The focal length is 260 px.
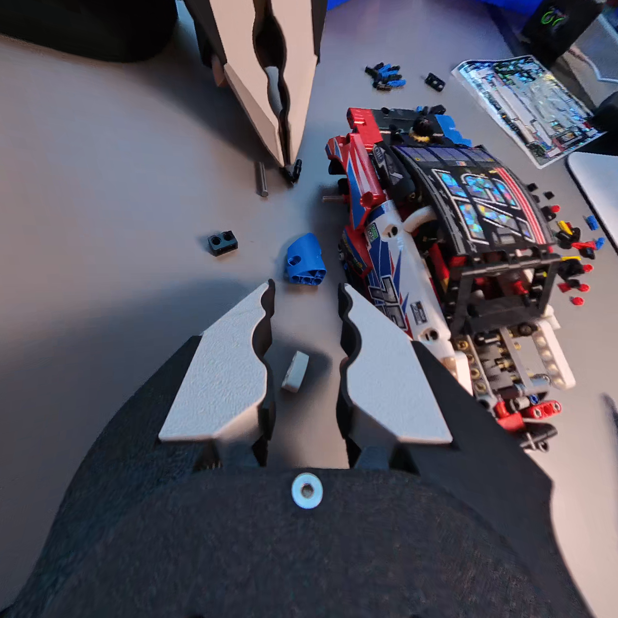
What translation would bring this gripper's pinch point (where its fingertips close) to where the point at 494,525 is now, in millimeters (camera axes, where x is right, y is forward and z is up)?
(34, -105, -54)

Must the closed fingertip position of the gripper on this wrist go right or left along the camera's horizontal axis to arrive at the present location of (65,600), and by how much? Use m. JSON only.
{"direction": "left", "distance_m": 0.036}

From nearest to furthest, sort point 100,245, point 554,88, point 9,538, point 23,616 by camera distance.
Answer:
1. point 23,616
2. point 9,538
3. point 100,245
4. point 554,88

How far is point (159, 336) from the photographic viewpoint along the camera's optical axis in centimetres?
14.7

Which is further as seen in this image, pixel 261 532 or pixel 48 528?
pixel 48 528

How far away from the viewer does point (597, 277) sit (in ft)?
0.826

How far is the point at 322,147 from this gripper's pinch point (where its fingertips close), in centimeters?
14.7

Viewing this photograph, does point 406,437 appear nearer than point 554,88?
Yes

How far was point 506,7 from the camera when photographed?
1.394 ft

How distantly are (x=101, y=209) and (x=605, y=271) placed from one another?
1.431 feet

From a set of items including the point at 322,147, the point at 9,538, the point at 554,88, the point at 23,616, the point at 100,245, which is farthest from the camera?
the point at 554,88

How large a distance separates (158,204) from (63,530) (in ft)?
0.582

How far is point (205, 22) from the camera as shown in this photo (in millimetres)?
149

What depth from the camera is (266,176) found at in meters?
0.203

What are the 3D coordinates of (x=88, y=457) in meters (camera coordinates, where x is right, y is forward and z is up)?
(-0.051, 0.060, -0.035)

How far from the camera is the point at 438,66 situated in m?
0.319

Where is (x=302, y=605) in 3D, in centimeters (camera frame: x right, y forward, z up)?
(-0.1, 3.7, -4.3)

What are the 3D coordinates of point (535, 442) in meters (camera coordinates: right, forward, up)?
(0.123, 0.141, -0.073)

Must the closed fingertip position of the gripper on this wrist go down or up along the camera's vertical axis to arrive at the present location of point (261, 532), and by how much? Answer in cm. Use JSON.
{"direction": "down", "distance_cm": 5.2}

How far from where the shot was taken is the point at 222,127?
20.9 cm

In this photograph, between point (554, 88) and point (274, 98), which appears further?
point (554, 88)

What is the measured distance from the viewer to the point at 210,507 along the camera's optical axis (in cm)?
4.7

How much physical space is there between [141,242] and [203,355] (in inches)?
4.69

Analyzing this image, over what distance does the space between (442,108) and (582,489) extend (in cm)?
35.4

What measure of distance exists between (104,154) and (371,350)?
0.721 ft

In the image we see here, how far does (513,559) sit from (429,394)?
1.39 inches

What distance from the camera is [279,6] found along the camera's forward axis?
155 millimetres
